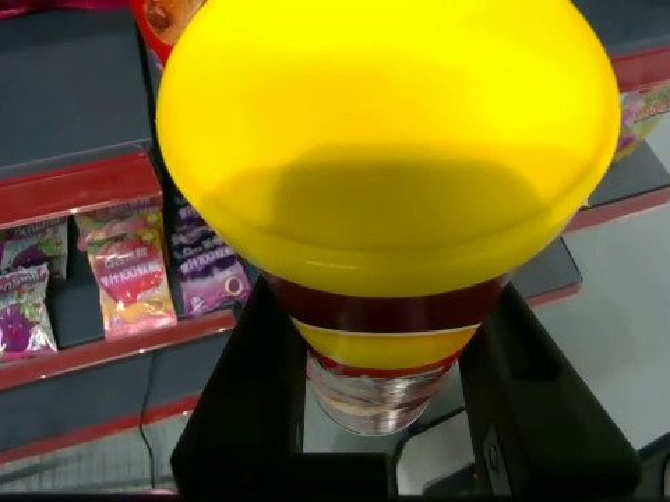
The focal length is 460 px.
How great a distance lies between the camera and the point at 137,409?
1054 millimetres

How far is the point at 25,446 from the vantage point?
1012 mm

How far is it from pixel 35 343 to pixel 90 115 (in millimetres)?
480

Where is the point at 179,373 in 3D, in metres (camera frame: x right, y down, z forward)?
(-0.371, 0.292, 1.089)

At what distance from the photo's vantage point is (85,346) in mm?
712

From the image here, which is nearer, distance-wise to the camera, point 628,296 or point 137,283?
point 137,283

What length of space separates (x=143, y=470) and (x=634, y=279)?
135.5cm

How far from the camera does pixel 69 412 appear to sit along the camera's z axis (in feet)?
3.416

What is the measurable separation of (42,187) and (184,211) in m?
0.436

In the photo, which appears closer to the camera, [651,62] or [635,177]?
[651,62]

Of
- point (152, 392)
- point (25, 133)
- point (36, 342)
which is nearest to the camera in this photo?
point (25, 133)

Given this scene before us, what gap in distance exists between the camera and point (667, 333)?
1.184 m

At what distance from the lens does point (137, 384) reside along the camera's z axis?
42.22 inches

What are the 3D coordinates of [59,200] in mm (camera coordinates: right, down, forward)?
(-224, -41, 373)

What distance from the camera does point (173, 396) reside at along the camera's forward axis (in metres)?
1.070

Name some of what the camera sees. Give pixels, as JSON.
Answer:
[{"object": "yellow-lidded can", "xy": [384, 140]}]

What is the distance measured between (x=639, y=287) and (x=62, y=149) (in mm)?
1359

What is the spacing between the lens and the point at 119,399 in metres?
1.058
